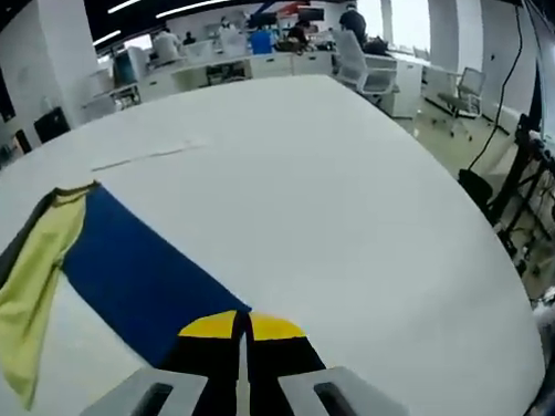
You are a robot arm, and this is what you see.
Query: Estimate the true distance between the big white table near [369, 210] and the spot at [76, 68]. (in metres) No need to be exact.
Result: Looks like 3.43m.
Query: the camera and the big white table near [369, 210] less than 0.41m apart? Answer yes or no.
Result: Yes
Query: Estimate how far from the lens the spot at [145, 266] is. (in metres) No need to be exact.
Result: Looks like 0.23m.
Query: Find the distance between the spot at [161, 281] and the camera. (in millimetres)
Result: About 214mm.
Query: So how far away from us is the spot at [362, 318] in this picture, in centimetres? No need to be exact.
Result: 18cm, roughly.
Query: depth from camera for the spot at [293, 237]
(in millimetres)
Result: That's 255mm.
